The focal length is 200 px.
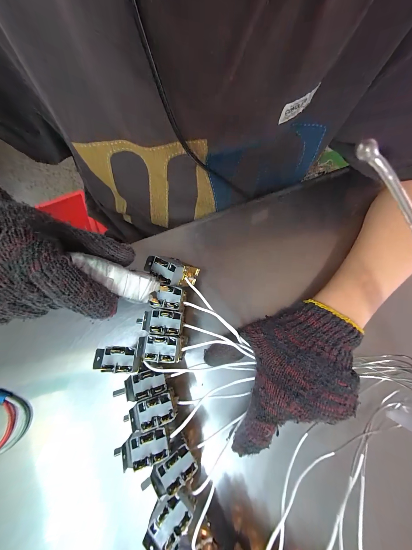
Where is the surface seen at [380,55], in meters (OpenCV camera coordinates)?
(0.157, -0.196, 0.182)

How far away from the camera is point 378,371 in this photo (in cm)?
22.1

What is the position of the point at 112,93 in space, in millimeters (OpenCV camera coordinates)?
(-83, -161, 181)

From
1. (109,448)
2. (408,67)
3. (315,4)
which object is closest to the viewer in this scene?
(315,4)

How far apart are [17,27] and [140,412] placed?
0.312m

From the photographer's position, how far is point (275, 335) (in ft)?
0.661

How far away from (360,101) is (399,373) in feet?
0.934

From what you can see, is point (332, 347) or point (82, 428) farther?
point (82, 428)

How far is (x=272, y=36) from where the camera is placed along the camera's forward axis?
15.9 centimetres

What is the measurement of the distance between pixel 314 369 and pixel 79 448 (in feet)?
2.355

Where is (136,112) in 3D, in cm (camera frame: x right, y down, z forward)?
(-6.7, -15.4, 19.3)

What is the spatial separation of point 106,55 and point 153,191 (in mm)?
129

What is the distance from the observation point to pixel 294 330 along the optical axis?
0.200m

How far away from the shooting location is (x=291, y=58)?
0.172m

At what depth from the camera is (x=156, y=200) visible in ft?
0.932

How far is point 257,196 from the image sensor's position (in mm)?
326

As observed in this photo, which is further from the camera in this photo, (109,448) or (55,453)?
(109,448)

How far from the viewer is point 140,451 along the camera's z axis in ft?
0.541

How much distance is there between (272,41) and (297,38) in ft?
0.067

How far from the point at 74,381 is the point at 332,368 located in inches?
27.25

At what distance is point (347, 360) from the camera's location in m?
0.190

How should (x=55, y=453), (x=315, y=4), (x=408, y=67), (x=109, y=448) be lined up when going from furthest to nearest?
1. (x=109, y=448)
2. (x=55, y=453)
3. (x=408, y=67)
4. (x=315, y=4)
